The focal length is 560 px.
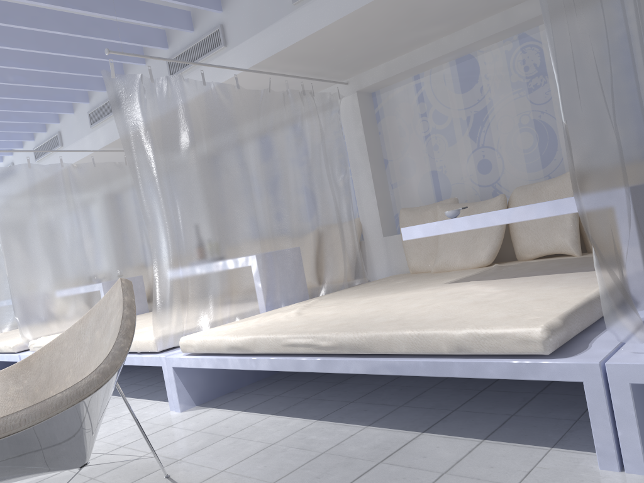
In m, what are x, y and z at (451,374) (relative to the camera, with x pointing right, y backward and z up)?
(0.42, -1.82, -0.43)

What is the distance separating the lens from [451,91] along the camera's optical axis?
410 cm

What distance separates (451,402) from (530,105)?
2.29m

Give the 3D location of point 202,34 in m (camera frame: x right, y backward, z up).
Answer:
(-0.87, -4.06, 1.51)

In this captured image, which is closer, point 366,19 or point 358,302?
point 358,302

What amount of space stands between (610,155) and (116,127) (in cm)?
436

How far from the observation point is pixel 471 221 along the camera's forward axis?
2.58 metres

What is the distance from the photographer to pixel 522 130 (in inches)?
149

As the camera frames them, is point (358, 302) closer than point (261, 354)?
No

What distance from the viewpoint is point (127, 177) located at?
212 inches

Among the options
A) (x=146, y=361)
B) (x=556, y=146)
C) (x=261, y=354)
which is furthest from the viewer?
(x=556, y=146)

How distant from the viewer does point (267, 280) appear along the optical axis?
140 inches

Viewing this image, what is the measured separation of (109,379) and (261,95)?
262 cm

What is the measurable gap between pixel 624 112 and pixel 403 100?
247 centimetres

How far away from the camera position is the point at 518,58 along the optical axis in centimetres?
375

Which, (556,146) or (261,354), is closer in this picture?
(261,354)

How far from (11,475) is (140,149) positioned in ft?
6.38

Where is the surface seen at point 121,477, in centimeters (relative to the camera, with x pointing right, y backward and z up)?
(-77, -215, -91)

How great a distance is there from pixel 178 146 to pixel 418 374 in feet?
6.67

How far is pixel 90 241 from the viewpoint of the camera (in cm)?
504

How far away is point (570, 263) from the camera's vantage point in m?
2.92

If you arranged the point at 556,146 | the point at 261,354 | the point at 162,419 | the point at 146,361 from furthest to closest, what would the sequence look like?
the point at 556,146 > the point at 146,361 > the point at 162,419 > the point at 261,354

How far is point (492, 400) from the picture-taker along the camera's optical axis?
2.25 m
